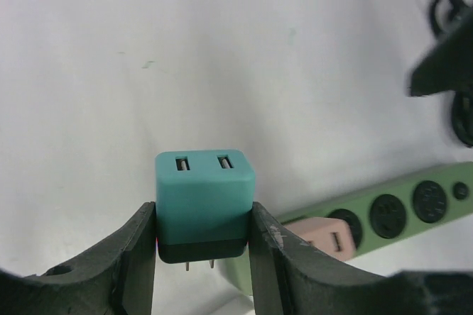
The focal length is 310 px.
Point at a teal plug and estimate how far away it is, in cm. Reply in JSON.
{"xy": [204, 202], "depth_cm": 12.2}
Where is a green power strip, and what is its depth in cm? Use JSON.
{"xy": [408, 213], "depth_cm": 25.7}
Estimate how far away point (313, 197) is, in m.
0.272
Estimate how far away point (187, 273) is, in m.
0.241
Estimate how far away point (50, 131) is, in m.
0.230
